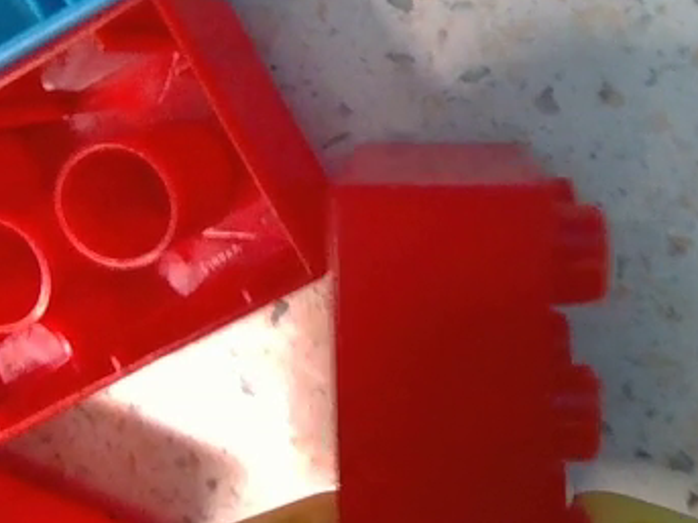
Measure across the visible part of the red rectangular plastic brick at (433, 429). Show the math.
Actual size ≈ 2.4 cm
Endpoints: (338, 429), (599, 429)
Apparent size = 599 - 338 = 261 px
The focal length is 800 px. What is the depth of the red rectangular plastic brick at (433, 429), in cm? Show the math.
Distance = focal length * actual size / apparent size = 800 * 2.4 / 261 = 7.4 cm
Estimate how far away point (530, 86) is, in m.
0.094
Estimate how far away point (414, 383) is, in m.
0.072
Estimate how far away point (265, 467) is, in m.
0.108
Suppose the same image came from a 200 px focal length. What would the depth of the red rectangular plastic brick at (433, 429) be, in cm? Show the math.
Distance = focal length * actual size / apparent size = 200 * 2.4 / 261 = 1.8 cm
